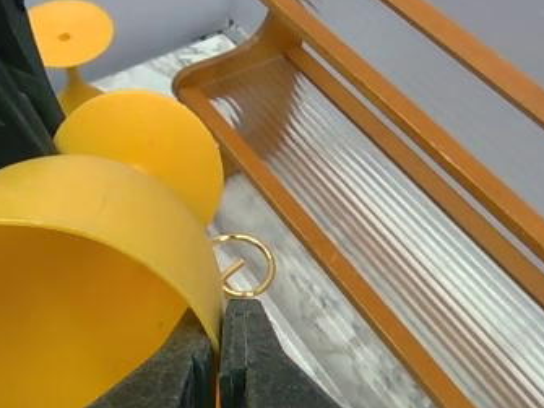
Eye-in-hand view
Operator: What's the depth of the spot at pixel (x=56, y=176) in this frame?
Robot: Estimated at 5.5 in.
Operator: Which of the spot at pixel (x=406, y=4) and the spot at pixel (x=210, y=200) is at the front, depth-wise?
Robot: The spot at pixel (x=210, y=200) is nearer.
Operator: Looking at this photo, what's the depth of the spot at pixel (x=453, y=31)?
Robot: Roughly 18.9 in.
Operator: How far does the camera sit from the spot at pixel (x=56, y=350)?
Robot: Roughly 6.8 in.
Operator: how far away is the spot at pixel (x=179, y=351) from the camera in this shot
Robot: The camera is 4.1 in from the spot at pixel (x=179, y=351).
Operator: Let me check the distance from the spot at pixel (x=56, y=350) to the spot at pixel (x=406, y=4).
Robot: Close to 16.4 in.
